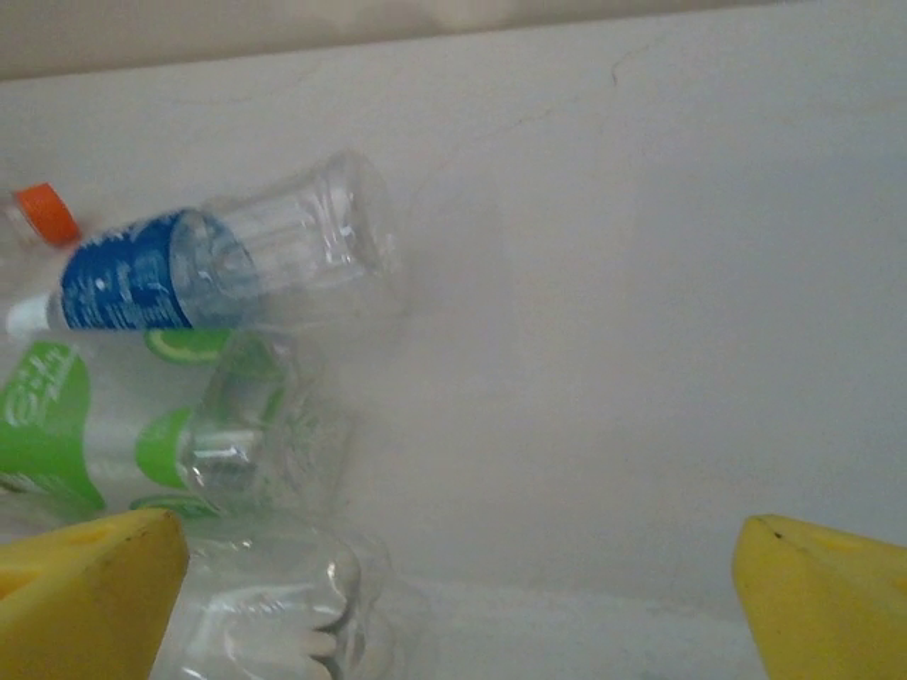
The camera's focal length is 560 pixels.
<question>Should the gripper be moved down or up in the picture so that it moves away from the blue-labelled bottle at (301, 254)?</question>
<answer>down</answer>
<question>If the robot picked up the blue-labelled bottle, which horizontal direction would it need to carry it to reach the red cap at (48, 213)?</question>
<answer>left</answer>
<question>The red cap at (48, 213) is the target. Does the blue-labelled bottle need to go farther from the camera or closer to it to reach it? Answer with one word.</question>
<answer>farther</answer>
